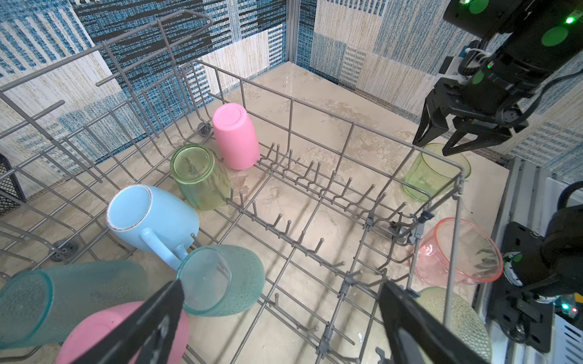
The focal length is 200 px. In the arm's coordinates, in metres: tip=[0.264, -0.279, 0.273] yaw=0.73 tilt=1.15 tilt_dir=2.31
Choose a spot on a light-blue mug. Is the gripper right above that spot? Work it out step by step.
Light-blue mug: at (152, 220)
Spot straight below the gripper: (277, 335)
Gap right in the image ≈ -0.151 m
Gap up in the image ≈ 0.099 m
Image right, in the arm's axes = (cos(yaw), sin(yaw)) = (cos(0.73), sin(0.73)) = (0.745, 0.667)
Image up, in the arm's axes = (-sin(yaw), cos(yaw)) = (-0.667, 0.745)
Move = gap right × image right + gap up × image up = -0.151 × (0.745, 0.667) + 0.099 × (-0.667, 0.745) = (-0.179, -0.027) m
Target = tip + move = (0.264, -0.279) + (-0.179, -0.027) = (0.085, -0.306) m
Length of the move = √((-0.179)² + (-0.027)²) = 0.181 m
Lined up (within 0.02 m)? 0.181 ≥ 0.02, so no
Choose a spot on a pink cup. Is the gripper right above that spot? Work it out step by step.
Pink cup: at (237, 143)
Spot straight below the gripper: (277, 335)
Gap right in the image ≈ -0.069 m
Gap up in the image ≈ 0.243 m
Image right, in the arm's axes = (cos(yaw), sin(yaw)) = (cos(0.73), sin(0.73)) = (0.745, 0.667)
Image up, in the arm's axes = (-sin(yaw), cos(yaw)) = (-0.667, 0.745)
Move = gap right × image right + gap up × image up = -0.069 × (0.745, 0.667) + 0.243 × (-0.667, 0.745) = (-0.213, 0.135) m
Target = tip + move = (0.264, -0.279) + (-0.213, 0.135) = (0.051, -0.144) m
Length of the move = √((-0.213)² + 0.135²) = 0.252 m
Lined up (within 0.02 m)? 0.252 ≥ 0.02, so no
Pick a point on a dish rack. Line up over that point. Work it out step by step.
Dish rack: at (335, 195)
Spot straight below the gripper: (277, 335)
Gap right in the image ≈ 0.121 m
Gap up in the image ≈ 0.225 m
Image right, in the arm's axes = (cos(yaw), sin(yaw)) = (cos(0.73), sin(0.73)) = (0.745, 0.667)
Image up, in the arm's axes = (-sin(yaw), cos(yaw)) = (-0.667, 0.745)
Move = gap right × image right + gap up × image up = 0.121 × (0.745, 0.667) + 0.225 × (-0.667, 0.745) = (-0.060, 0.248) m
Target = tip + move = (0.264, -0.279) + (-0.060, 0.248) = (0.204, -0.031) m
Length of the move = √((-0.060)² + 0.248²) = 0.255 m
Lined up to begin with (within 0.02 m)? 0.255 ≥ 0.02, so no
